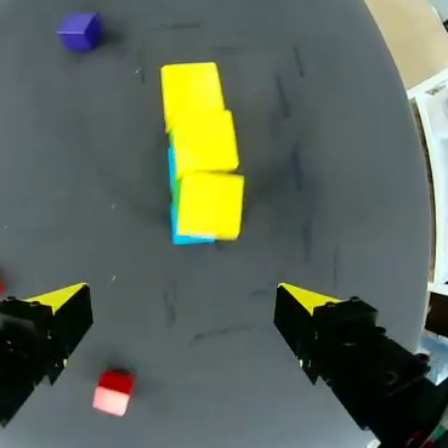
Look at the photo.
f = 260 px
If this image were projected onto a thin translucent screen, which side of the small yellow cube at (202, 134) would the red cube at (115, 385) seem to be on, right or left, to someone standing beside the projector?
Answer: left
If this photo were flipped left to right, which half would the purple cube at (80, 29) appear in, left or right?
Answer: right
Would a hand coming straight in from the left edge of the frame pass the small yellow cube at (202, 134)'s horizontal position before reaching the red cube at (115, 385)'s?
Answer: no
If I tell someone to run a cable straight from the camera to one object, which needs more cable, the purple cube at (80, 29) or the small yellow cube at (202, 134)?
Answer: the purple cube
To shove the purple cube at (80, 29) toward the middle of the image, which side of it do you press on, left or right?
Answer: left
